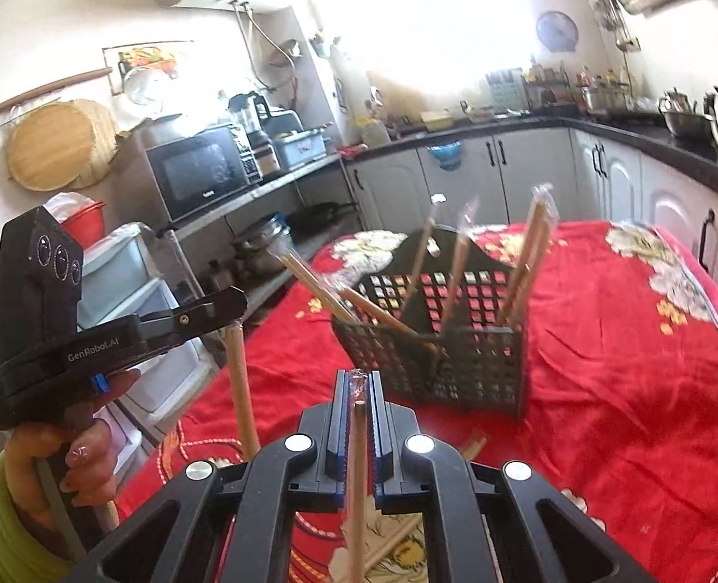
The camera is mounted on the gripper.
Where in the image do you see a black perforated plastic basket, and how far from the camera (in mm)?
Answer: (444,356), 258 mm
